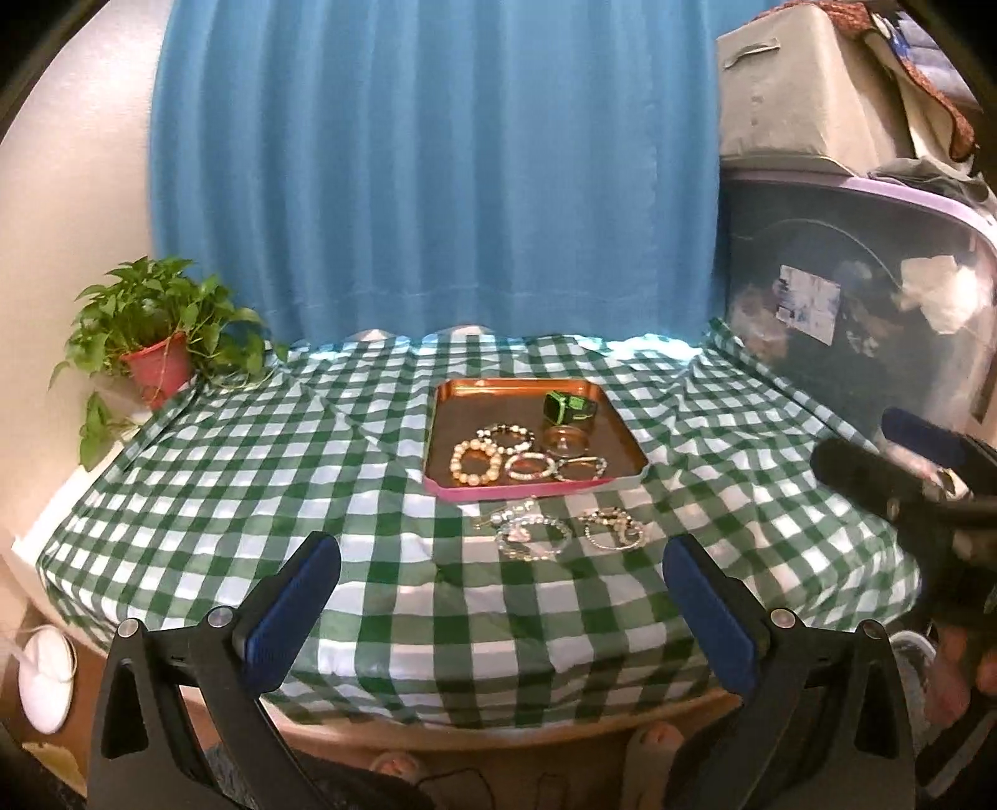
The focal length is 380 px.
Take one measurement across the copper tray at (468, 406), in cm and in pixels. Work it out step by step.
Actual size ~ 26.0 cm
Edge pixels: (429, 441), (633, 437)
Size in pixels = sqrt((633 - 429)**2 + (441 - 437)**2) = 204 px
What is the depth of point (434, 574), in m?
0.302
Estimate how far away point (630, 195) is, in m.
0.598
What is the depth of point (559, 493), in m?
0.387
